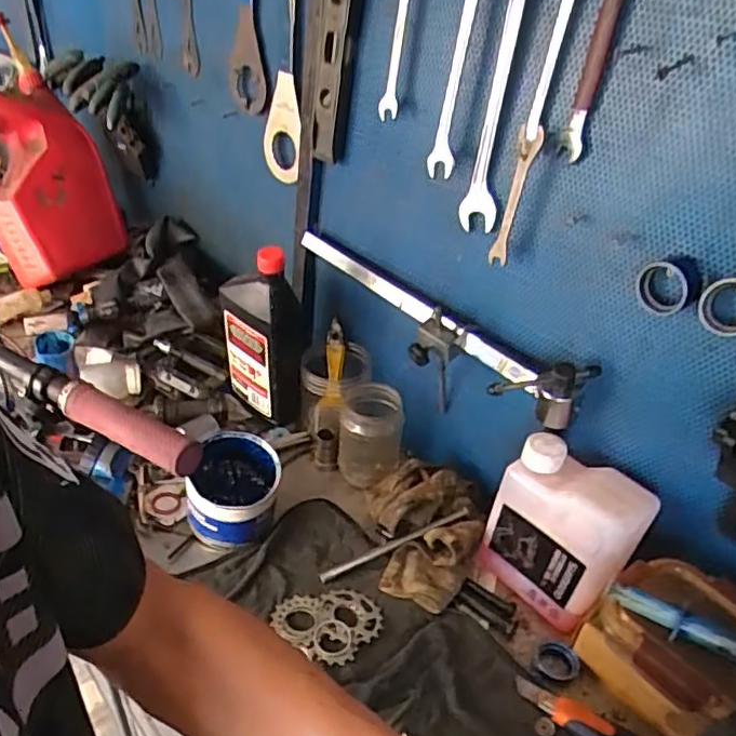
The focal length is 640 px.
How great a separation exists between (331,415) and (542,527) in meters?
0.306

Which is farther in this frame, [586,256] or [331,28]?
[331,28]

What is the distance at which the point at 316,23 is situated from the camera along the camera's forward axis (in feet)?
2.232

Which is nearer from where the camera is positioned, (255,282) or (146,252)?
(255,282)

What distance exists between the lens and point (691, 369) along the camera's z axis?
1.743 feet

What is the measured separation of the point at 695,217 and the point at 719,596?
0.294 metres

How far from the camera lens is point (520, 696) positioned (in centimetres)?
57.6

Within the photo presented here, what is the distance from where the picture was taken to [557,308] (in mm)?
602

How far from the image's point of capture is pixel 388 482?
715 mm

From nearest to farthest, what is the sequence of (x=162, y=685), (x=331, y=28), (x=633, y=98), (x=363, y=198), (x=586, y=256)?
(x=162, y=685), (x=633, y=98), (x=586, y=256), (x=331, y=28), (x=363, y=198)

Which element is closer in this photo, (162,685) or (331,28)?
(162,685)

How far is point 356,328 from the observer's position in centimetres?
81.1

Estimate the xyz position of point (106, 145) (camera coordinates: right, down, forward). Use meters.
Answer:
(-0.478, -0.399, 1.160)

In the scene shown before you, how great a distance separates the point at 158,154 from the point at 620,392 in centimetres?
83.4

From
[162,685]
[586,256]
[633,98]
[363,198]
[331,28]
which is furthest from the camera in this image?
[363,198]

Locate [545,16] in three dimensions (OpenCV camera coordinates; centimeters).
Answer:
(13.5, -27.2, 55.7)

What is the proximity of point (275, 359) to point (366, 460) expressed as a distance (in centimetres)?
16.8

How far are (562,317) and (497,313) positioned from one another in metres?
0.078

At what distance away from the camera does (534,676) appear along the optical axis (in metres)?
0.601

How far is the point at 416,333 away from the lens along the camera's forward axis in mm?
707

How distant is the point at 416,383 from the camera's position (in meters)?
0.784

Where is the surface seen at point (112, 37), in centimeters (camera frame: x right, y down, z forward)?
(-41.1, -52.1, 103.9)

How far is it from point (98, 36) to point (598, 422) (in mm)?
1001
